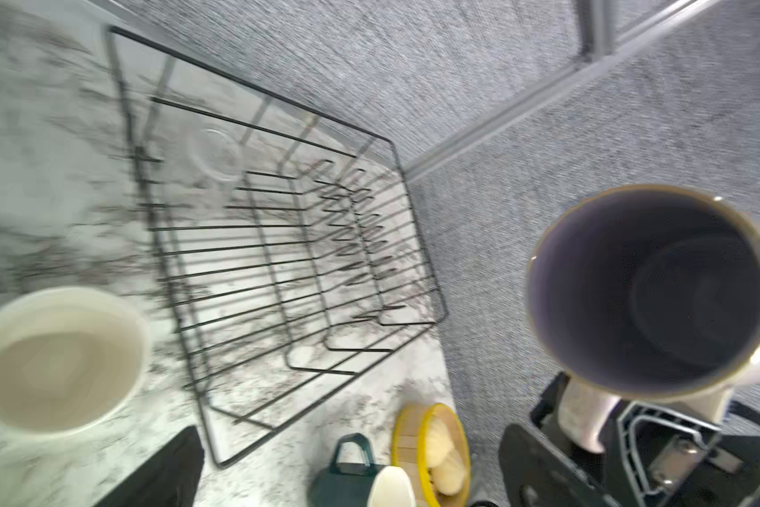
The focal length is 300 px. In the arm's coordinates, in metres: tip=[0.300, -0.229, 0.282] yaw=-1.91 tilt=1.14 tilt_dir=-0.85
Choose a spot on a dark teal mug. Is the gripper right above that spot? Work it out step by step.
Dark teal mug: at (361, 497)
Going straight down, the gripper lands at: (116, 435)
Offset right in the picture ≈ 0.210 m
Offset up in the picture ≈ -0.057 m
Picture right, in the arm's axes = (cos(yaw), sin(yaw)) = (cos(-1.91), sin(-1.91)) = (-0.333, -0.943)
Picture up, in the arm's axes = (-sin(yaw), cos(yaw)) = (0.943, -0.333)
Move = offset right × picture right + offset up × picture up = 0.210 × (-0.333, -0.943) + (-0.057) × (0.943, -0.333) = (-0.124, -0.179) m
Target = tip + move = (0.300, -0.229) + (-0.124, -0.179) = (0.176, -0.408) m
Length of the move = √((-0.124)² + (-0.179)²) = 0.218 m
Lined up (within 0.02 m)? 0.218 ≥ 0.02, so no
